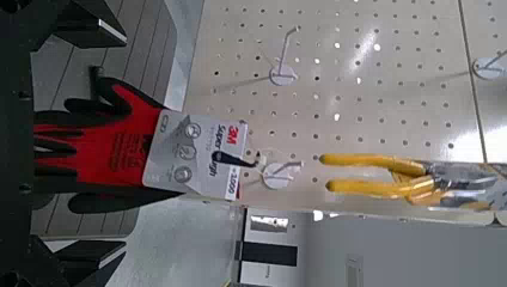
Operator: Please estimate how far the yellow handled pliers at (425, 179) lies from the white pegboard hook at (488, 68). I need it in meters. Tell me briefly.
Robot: I get 0.255 m.
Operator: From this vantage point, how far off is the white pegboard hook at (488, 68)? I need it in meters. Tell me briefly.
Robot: I'd say 0.356 m.
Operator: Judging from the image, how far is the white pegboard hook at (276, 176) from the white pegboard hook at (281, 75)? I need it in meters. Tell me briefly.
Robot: 0.144 m or so.
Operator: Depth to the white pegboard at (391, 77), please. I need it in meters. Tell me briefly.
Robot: The camera is 0.362 m from the white pegboard at (391, 77).
